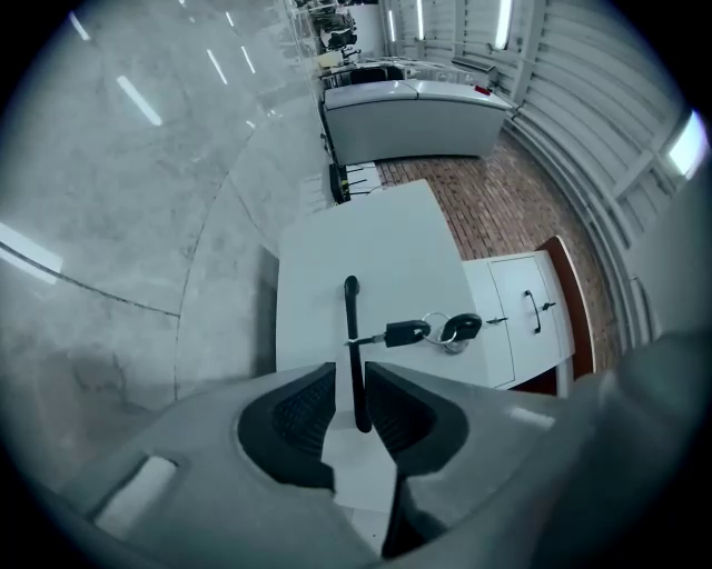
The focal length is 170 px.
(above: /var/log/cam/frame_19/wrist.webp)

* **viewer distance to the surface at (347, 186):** 120.5 cm
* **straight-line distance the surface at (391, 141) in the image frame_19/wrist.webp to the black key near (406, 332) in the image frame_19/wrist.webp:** 157.6 cm
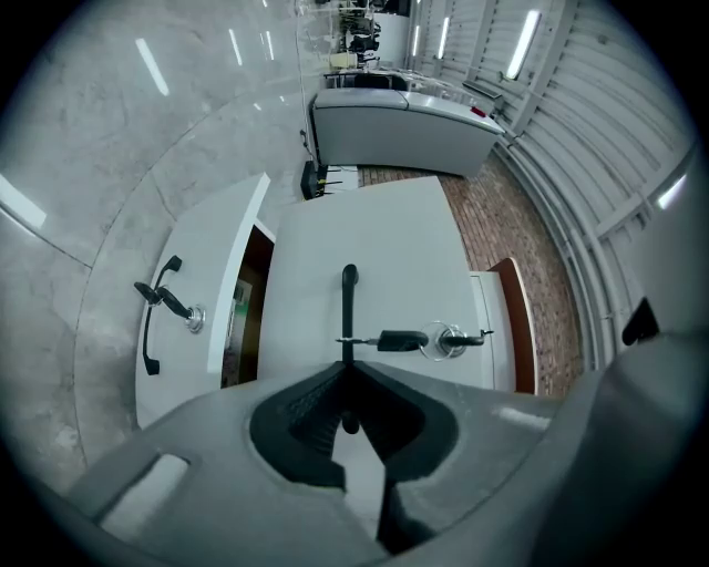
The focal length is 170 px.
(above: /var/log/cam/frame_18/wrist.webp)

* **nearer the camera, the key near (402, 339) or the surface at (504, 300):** the key near (402, 339)
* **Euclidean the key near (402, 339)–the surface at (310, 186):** 106.3 cm
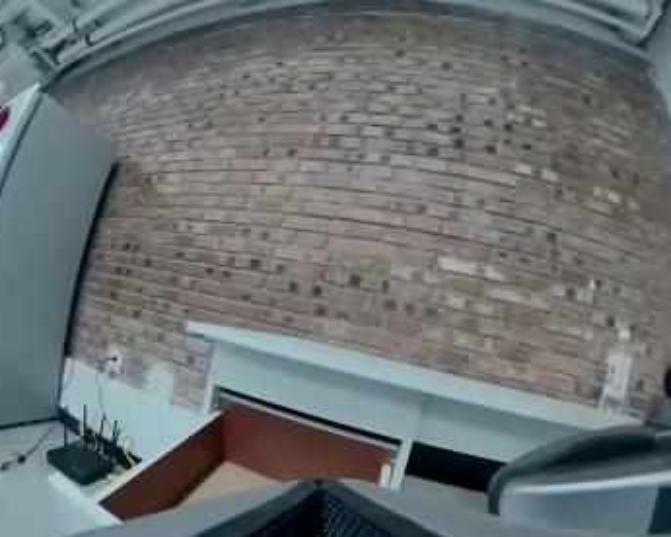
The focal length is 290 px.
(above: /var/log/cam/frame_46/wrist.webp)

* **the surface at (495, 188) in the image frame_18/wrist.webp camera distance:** 133.8 cm
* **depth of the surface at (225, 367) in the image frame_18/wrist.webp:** 21.1 cm
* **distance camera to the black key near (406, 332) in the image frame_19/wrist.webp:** 10.0 cm
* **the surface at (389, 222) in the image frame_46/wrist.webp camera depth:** 101.5 cm
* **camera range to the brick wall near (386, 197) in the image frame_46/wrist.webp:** 104.4 cm
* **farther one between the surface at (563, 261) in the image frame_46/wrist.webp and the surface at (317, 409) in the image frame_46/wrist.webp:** the surface at (563, 261) in the image frame_46/wrist.webp
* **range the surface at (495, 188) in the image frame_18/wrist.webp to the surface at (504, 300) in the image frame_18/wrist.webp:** 184.2 cm
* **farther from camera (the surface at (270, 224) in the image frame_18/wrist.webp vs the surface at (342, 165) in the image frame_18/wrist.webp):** the surface at (342, 165) in the image frame_18/wrist.webp
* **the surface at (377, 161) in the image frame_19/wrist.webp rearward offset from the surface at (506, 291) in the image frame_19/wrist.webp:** 101.8 cm
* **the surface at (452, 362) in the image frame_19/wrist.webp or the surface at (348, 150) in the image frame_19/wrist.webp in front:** the surface at (452, 362) in the image frame_19/wrist.webp
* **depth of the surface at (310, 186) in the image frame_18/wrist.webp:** 93.0 cm
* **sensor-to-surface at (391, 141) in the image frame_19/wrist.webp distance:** 111.7 cm
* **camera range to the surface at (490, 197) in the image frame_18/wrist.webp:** 127.3 cm
